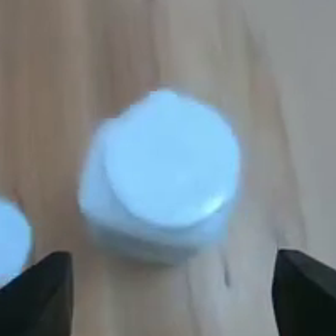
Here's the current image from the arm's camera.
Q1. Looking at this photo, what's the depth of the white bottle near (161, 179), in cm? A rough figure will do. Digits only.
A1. 15

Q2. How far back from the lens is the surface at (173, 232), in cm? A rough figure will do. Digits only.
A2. 15

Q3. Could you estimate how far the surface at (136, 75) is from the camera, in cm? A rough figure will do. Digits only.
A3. 25

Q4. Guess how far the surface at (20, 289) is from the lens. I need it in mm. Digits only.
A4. 84

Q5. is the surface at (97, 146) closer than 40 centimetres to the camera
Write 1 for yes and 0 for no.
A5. 1

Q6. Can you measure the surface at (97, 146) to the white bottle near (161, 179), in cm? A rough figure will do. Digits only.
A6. 3

